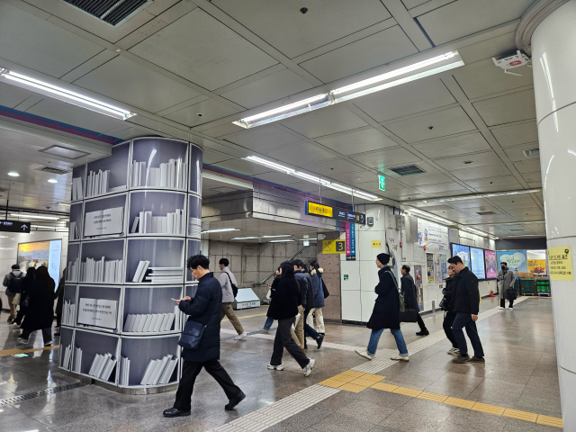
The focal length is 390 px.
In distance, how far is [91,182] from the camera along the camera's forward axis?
5363 mm

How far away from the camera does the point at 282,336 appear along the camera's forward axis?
16.4ft

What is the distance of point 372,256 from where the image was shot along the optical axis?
9.89 meters

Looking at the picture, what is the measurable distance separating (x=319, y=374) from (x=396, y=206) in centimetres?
639

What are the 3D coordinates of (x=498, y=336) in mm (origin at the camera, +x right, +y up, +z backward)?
(4390, -2510, -8078)

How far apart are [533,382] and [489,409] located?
1370 mm

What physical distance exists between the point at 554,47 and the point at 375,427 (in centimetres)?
327

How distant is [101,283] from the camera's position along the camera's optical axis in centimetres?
488

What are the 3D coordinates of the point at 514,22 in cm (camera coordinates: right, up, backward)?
(164, 140, -280)

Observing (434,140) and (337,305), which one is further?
(337,305)

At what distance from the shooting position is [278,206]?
827 cm

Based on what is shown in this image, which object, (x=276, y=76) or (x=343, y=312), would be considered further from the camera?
(x=343, y=312)

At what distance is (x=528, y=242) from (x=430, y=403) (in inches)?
854

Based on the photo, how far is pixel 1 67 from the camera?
3.35 m

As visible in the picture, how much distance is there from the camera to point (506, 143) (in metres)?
5.49

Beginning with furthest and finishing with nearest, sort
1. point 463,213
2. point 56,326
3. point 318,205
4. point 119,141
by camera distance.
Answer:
1. point 463,213
2. point 56,326
3. point 318,205
4. point 119,141

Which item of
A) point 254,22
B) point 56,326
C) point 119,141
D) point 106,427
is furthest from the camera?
point 56,326

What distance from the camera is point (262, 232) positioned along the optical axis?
11000 mm

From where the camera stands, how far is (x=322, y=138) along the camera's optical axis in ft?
17.3

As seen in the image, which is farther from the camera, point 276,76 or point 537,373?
point 537,373

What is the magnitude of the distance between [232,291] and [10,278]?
6808 mm

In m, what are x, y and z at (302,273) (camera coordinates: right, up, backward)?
(0.25, -0.97, -6.54)

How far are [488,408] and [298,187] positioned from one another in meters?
5.43
